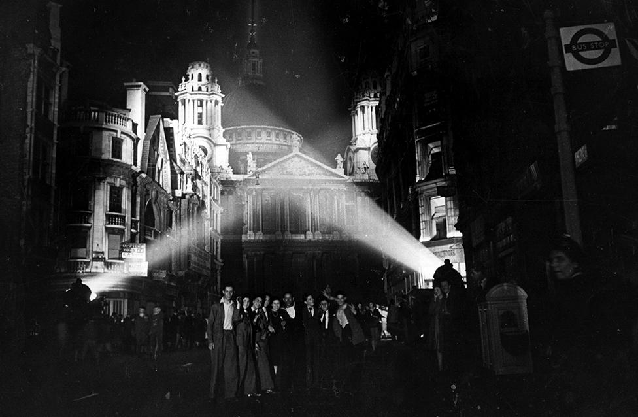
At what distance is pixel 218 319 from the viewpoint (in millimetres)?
10297

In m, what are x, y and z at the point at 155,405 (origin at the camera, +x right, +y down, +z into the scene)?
(-2.53, 3.05, 9.20)

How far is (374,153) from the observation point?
75.6 m

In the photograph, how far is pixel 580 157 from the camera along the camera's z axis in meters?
12.8

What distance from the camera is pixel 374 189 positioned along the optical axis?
234ft

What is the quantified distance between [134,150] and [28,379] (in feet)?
71.3

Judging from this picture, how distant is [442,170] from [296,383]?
982 inches

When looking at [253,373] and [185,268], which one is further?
[185,268]

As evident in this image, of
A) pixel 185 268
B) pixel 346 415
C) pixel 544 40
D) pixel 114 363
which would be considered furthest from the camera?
pixel 185 268

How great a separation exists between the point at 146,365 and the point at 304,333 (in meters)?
8.32

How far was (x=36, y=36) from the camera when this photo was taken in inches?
1045

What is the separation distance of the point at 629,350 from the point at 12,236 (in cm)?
2355

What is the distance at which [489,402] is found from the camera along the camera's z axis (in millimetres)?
8117

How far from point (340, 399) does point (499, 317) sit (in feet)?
10.3

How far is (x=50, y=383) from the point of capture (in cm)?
1249

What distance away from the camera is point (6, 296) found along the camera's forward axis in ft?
72.9

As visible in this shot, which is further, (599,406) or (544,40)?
(544,40)

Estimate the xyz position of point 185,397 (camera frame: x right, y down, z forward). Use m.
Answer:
(-2.32, 3.28, 10.34)

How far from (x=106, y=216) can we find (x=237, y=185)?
40.4m

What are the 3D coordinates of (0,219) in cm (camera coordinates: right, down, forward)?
(-1289, 44, 2403)

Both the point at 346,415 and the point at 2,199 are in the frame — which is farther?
the point at 2,199

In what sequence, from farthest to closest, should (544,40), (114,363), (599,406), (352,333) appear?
(114,363) → (544,40) → (352,333) → (599,406)

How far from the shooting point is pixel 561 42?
10.3 metres
